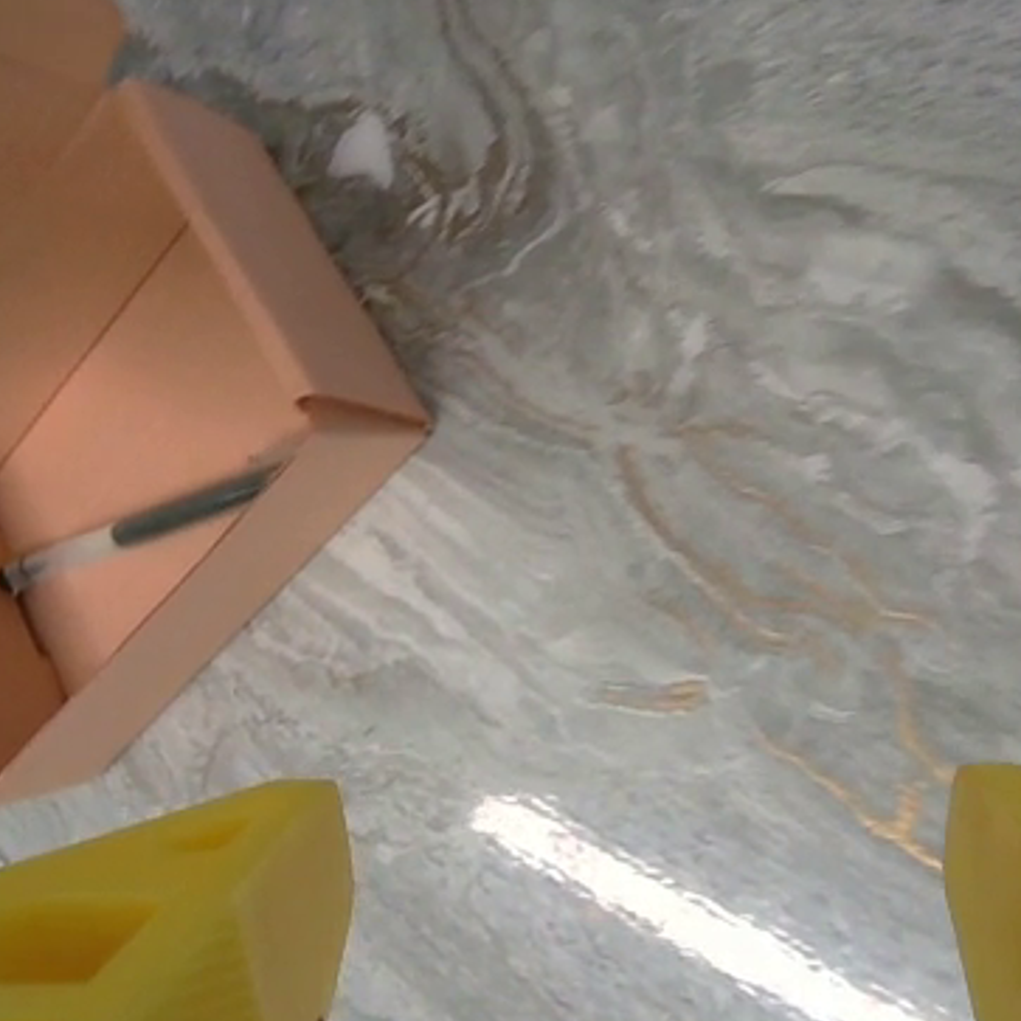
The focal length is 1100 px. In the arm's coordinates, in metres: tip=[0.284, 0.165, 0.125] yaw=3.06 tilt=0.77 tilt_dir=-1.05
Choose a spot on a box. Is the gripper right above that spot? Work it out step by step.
Box: at (40, 299)
Going straight down, the gripper lands at: (957, 702)
Offset right in the picture ≈ -0.228 m
Offset up in the picture ≈ 0.099 m
Picture right, in the arm's axes = (cos(yaw), sin(yaw)) = (cos(3.06), sin(3.06)) = (-0.997, 0.082)
Picture up, in the arm's axes = (-sin(yaw), cos(yaw)) = (-0.082, -0.997)
Move = offset right · picture right + offset up · picture up = -0.228 · (-0.997, 0.082) + 0.099 · (-0.082, -0.997) = (0.219, -0.117) m
New position = tip + move = (0.284, 0.165) + (0.219, -0.117) = (0.503, 0.048) m
Length of the move = √(0.219² + (-0.117)²) = 0.248 m
Lined up (within 0.02 m)? 0.248 ≥ 0.02, so no
